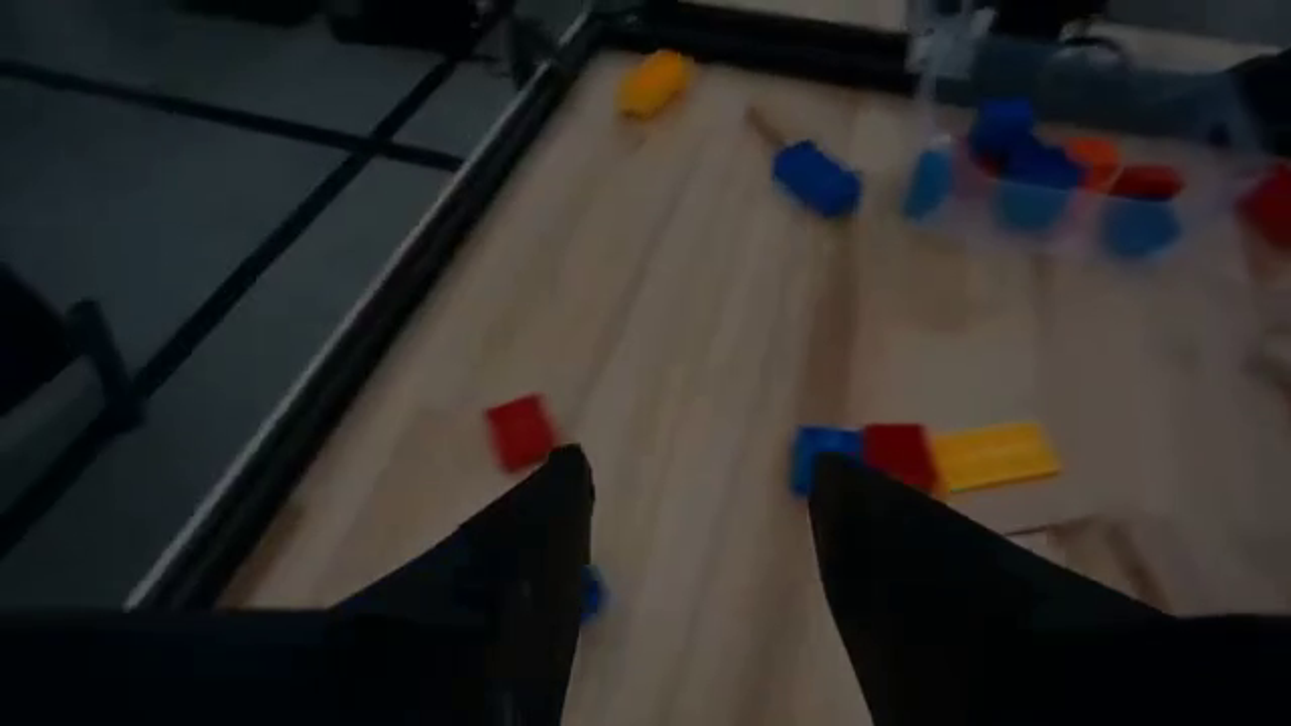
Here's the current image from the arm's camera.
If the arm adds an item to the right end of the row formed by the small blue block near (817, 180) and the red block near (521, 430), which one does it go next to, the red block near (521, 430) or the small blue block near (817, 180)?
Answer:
the small blue block
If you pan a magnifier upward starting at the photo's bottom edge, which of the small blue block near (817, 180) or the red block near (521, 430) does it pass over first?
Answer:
the red block
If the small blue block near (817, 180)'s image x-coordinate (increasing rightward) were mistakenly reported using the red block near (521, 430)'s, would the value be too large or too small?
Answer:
too small
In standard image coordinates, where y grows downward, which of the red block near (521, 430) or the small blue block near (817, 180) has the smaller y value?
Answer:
the small blue block
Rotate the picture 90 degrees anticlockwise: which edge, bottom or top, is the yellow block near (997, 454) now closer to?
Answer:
top
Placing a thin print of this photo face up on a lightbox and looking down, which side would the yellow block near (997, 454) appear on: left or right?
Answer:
right
